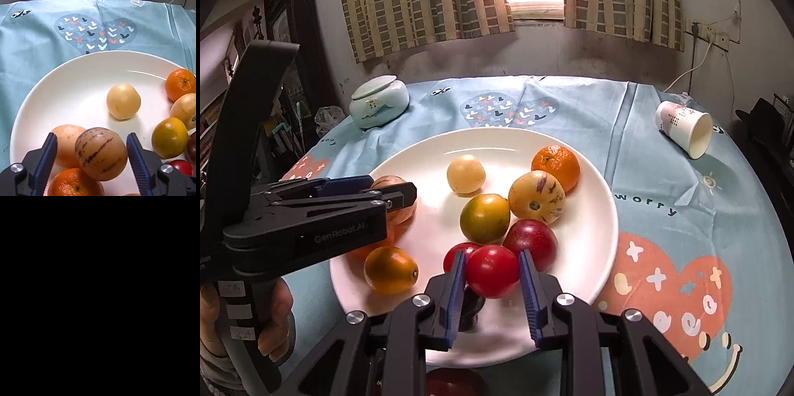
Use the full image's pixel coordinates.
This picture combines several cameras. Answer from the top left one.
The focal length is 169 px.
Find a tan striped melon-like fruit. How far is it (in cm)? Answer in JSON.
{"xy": [101, 153], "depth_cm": 10.2}
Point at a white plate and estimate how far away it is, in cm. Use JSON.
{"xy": [80, 89], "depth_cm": 21.0}
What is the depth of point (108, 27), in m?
0.330
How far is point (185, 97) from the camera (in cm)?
16.4
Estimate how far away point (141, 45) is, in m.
0.301
